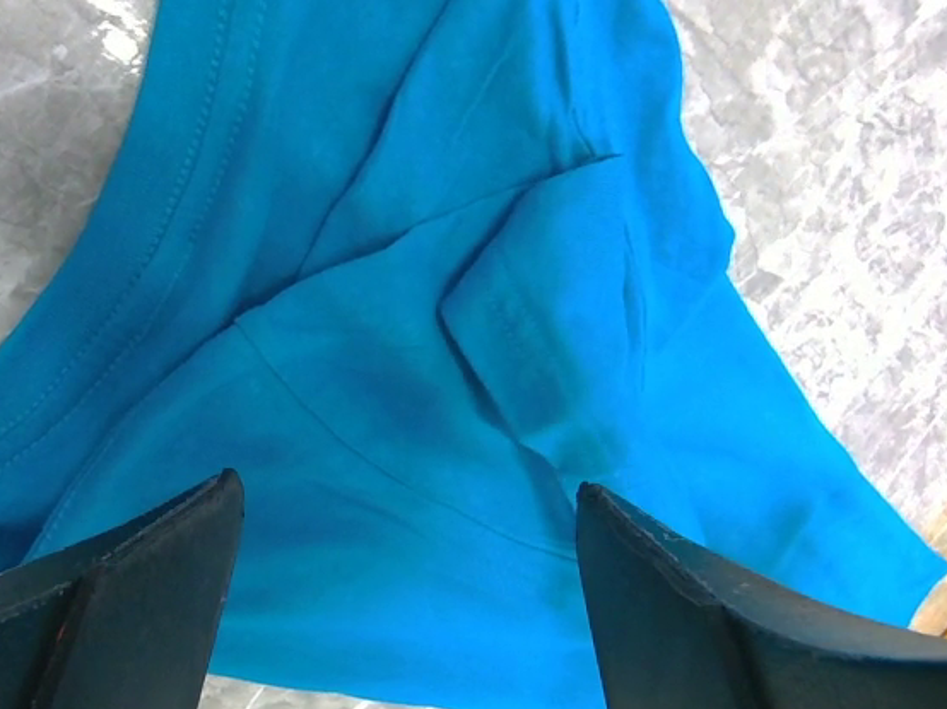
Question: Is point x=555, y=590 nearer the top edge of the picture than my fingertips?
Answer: No.

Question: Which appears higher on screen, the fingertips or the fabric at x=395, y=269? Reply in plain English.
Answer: In the picture, the fabric at x=395, y=269 appears higher than the fingertips.

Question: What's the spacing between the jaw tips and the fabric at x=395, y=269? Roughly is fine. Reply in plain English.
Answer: The fabric at x=395, y=269 lies roughly 6 centimetres from the fingertips.

